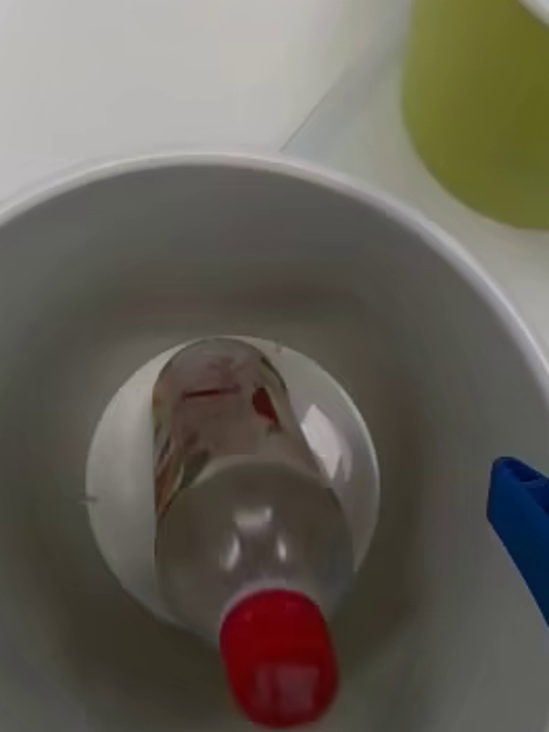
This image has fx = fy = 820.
Which of these two is further from the camera: pixel (x=543, y=76), pixel (x=349, y=26)?
Pixel (x=349, y=26)
How far away does pixel (x=157, y=393) sit from the point where this was shot? [centimetres] No need to be exact.
Approximately 39 cm
How far from the camera would you say pixel (x=389, y=180) is? [centimetres] No need to be exact.
Approximately 46 cm
What is the true 3D distance from pixel (x=49, y=261) to pixel (x=439, y=67)? [centimetres] No need to be exact.
Approximately 18 cm
What's the z-distance of pixel (x=172, y=49) from the camera? [centimetres] No need to be exact.
Approximately 46 cm
Measure the straight-line distance from pixel (x=543, y=76) to pixel (x=157, y=393). [centimetres] No need to be exact.
Approximately 22 cm
Tell me the distance from the viewpoint to pixel (x=49, y=261). [centimetres] No need to be exact.
Approximately 26 cm
